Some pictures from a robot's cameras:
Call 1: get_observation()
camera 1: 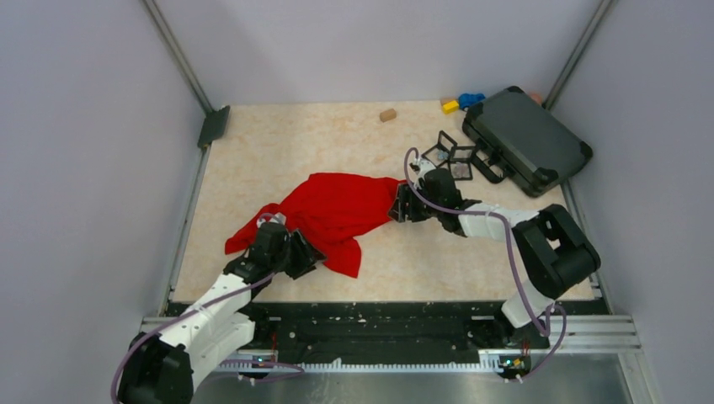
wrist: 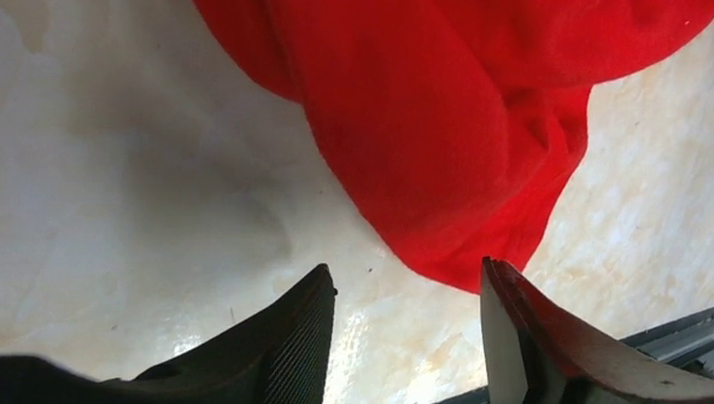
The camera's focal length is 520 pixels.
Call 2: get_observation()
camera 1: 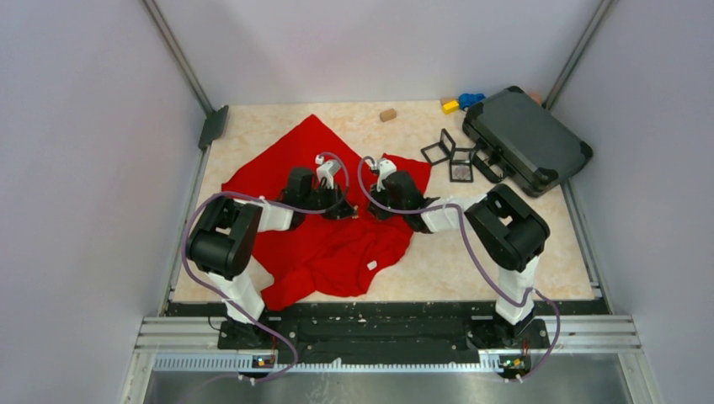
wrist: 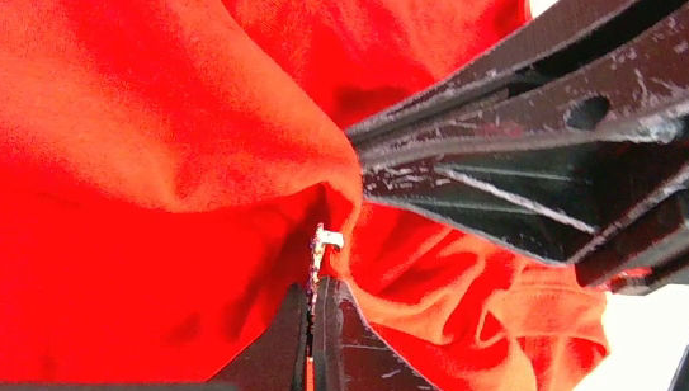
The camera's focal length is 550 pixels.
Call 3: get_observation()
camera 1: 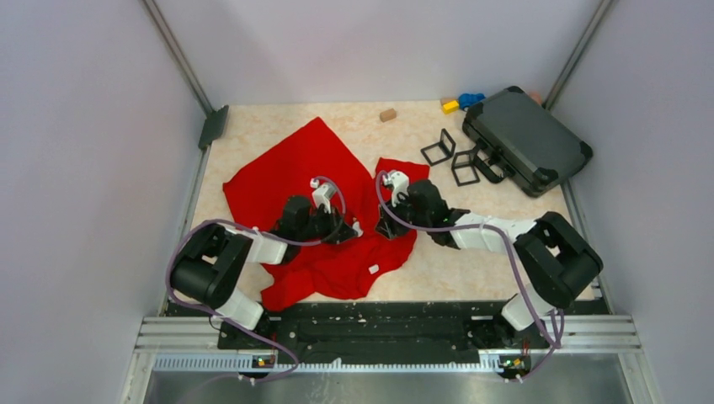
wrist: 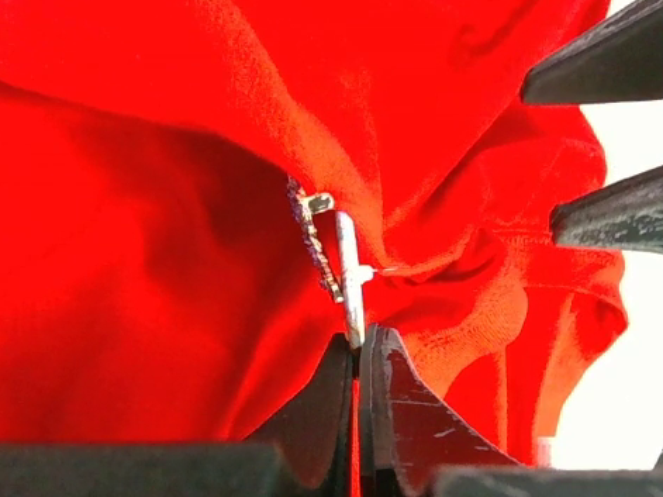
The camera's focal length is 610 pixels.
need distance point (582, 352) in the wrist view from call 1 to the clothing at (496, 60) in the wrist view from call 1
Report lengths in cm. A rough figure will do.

About 8cm

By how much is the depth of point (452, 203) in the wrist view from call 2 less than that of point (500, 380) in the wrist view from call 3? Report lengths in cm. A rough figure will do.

4cm

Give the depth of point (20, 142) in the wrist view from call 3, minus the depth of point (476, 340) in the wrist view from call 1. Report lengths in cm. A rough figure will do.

-12cm

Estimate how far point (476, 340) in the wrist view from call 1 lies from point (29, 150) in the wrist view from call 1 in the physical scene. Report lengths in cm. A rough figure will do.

About 20cm

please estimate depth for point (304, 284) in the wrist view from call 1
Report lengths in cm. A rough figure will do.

About 13cm

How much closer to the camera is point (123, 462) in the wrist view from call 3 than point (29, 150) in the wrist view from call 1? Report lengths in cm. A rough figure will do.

8cm

